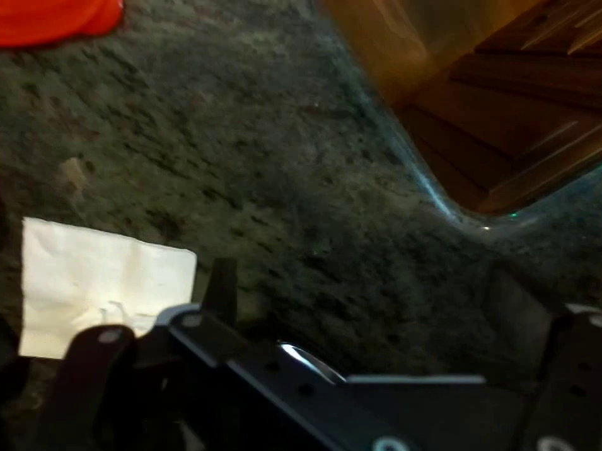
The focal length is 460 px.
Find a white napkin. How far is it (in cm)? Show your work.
Pixel: (108, 271)
Endpoints: (21, 286), (189, 302)
Span in the image = √((189 - 21)² + (302 - 286)²) = 169 px
True span ≈ 15.8 cm
Distance from the camera = focal length · true span / span in the image = 460 · 15.8 / 169 = 43.0 cm
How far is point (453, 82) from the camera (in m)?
0.969
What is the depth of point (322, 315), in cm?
43.6
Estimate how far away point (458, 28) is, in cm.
114.9
